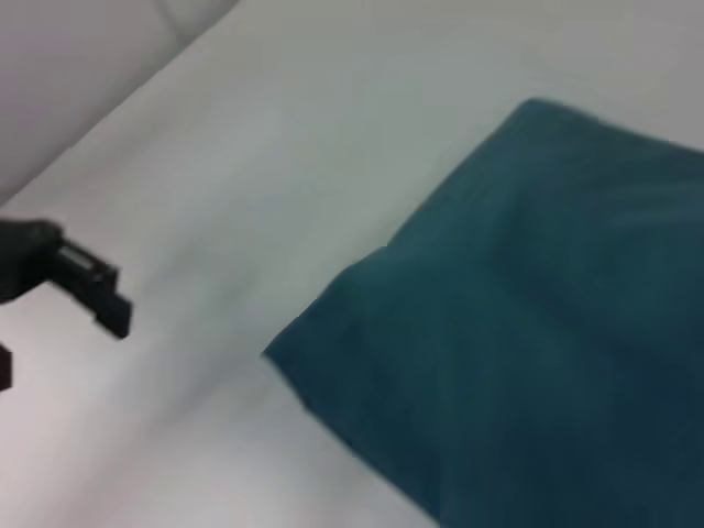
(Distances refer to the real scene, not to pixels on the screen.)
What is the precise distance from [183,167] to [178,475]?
297 mm

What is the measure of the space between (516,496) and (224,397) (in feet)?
0.614

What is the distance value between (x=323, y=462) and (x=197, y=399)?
108 mm

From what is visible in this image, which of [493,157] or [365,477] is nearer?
[365,477]

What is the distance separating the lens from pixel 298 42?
636 mm

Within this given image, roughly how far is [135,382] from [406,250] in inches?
8.07

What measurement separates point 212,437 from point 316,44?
385 mm

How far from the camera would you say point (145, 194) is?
58.9 centimetres

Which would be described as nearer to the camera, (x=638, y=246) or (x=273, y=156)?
(x=638, y=246)

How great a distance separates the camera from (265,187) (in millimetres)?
516

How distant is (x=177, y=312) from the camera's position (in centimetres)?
47.0

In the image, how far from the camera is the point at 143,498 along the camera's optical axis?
0.382 metres

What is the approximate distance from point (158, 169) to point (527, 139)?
34.2cm

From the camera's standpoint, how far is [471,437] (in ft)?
1.022

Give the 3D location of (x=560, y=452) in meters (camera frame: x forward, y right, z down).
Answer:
(0.292, 0.088, 0.081)

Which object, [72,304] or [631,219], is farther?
[72,304]

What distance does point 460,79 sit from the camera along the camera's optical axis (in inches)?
19.27

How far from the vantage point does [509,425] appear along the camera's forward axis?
1.013 ft

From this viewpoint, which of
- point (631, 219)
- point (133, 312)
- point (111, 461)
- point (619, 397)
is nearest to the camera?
point (619, 397)

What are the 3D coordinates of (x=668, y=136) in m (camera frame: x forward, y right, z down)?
(0.373, 0.172, -0.072)

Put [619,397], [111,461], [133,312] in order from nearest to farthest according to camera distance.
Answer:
1. [619,397]
2. [111,461]
3. [133,312]

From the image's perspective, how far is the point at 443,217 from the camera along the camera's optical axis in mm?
405

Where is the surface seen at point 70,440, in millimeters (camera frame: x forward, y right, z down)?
(439, -187, 114)
